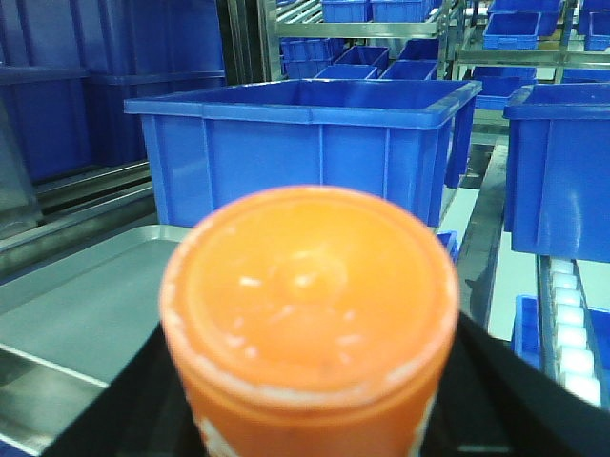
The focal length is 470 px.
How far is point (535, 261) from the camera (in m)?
0.56
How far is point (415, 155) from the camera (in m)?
0.44
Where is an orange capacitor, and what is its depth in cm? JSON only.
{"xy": [310, 295], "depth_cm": 7.6}
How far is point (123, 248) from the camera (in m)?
0.54
